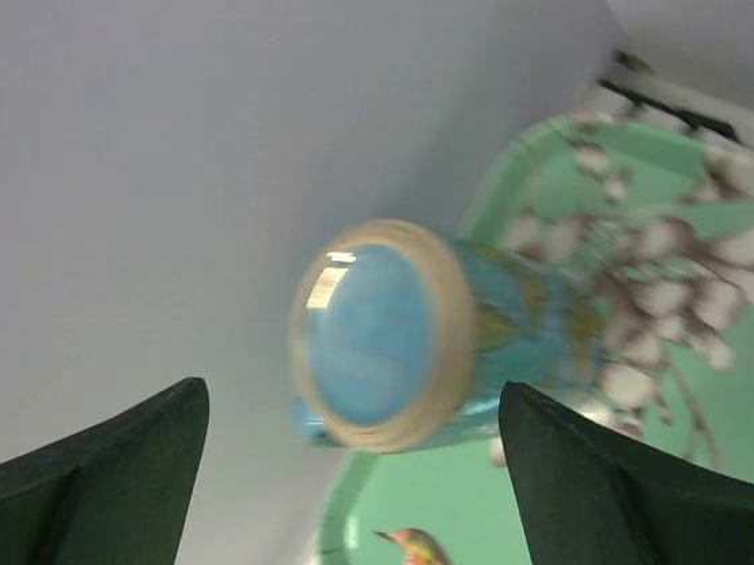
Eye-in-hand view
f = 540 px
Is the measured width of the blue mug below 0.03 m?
nope
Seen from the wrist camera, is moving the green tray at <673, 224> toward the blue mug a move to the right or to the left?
left
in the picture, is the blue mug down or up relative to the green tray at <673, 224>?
down
